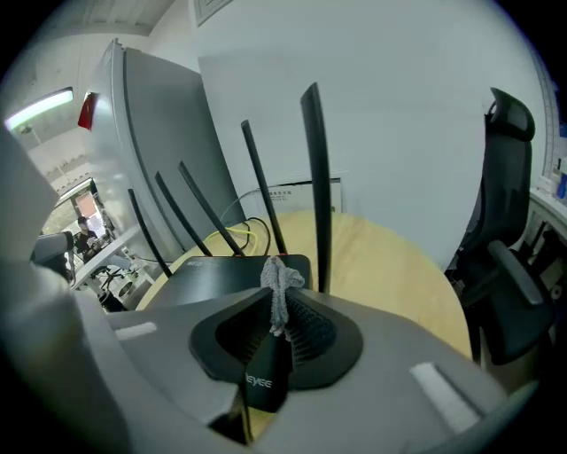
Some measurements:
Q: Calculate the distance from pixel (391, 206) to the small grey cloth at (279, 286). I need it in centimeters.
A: roughly 40.8cm
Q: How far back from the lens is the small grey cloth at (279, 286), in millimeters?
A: roughly 106mm
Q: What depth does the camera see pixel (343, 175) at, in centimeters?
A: roughly 34.7cm
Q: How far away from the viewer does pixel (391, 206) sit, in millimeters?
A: roughly 331mm
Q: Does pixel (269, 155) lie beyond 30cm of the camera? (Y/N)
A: Y
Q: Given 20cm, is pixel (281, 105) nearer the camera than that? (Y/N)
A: N
